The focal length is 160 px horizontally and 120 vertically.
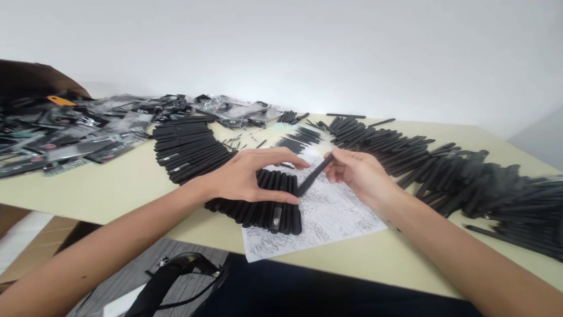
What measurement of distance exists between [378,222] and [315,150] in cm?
23.0

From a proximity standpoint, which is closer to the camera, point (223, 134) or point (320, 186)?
point (320, 186)

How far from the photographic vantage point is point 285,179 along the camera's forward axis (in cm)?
30.7

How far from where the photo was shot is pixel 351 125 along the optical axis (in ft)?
1.656

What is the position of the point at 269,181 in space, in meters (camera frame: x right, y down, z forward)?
(-0.022, 0.058, 0.295)

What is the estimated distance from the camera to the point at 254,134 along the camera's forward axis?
0.464 meters

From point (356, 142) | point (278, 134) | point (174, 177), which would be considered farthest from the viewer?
point (278, 134)

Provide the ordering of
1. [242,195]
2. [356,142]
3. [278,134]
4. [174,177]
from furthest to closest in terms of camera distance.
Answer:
[278,134] > [356,142] > [174,177] > [242,195]

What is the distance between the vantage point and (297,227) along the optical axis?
0.231m

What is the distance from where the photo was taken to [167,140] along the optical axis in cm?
40.1

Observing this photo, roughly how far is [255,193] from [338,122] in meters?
0.463

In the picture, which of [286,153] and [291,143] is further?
[291,143]

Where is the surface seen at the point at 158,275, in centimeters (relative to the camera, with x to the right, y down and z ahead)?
(-21.9, 27.7, 26.8)

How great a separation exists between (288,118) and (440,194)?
1.489ft

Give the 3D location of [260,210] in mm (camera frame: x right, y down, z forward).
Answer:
(-33, 105, 241)

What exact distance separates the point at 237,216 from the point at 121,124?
1.701ft

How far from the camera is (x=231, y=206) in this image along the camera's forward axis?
24.3 centimetres

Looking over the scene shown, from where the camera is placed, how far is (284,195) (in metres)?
0.201

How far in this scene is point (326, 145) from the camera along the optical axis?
0.429 m

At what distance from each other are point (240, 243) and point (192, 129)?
412 millimetres

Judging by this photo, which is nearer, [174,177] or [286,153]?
[286,153]

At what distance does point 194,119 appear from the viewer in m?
0.523

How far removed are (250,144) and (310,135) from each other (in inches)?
7.03
